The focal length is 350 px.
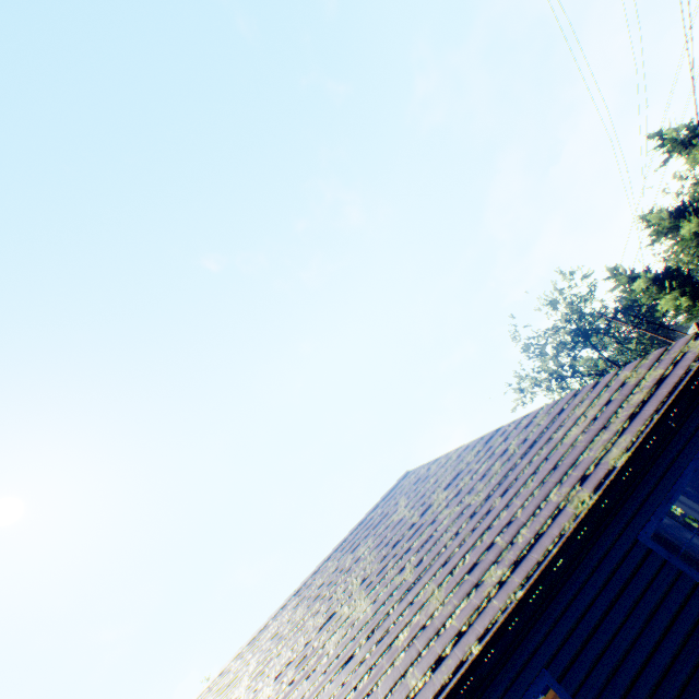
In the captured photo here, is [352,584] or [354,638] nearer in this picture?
[354,638]

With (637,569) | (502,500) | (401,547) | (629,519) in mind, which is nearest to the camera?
(637,569)

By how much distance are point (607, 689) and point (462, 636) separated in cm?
165

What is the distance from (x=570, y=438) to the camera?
21.5 ft

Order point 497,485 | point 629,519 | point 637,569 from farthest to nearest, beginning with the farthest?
point 497,485 > point 629,519 > point 637,569

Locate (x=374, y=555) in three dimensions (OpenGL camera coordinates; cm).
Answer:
(61, -509, -865)

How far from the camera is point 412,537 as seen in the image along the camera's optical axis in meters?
7.96

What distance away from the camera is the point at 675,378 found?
5.76 meters

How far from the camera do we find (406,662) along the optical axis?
5.22m

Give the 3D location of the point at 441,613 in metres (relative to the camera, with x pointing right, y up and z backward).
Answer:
(1.45, -4.14, -5.48)

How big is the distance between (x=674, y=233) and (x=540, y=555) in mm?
29682

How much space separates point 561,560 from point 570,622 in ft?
2.55

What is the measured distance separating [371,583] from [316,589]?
275cm

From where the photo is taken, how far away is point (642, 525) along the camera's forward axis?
489cm

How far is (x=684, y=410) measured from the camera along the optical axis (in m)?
5.18

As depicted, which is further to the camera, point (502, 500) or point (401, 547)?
point (401, 547)

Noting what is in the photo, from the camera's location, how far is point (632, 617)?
173 inches

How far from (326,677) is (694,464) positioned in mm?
7016

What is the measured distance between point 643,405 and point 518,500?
2.61m

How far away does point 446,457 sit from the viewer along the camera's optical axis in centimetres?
1014

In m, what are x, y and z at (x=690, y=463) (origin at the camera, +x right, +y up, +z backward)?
(4.99, -1.67, -5.11)

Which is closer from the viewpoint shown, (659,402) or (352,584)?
(659,402)

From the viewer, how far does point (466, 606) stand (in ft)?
17.1
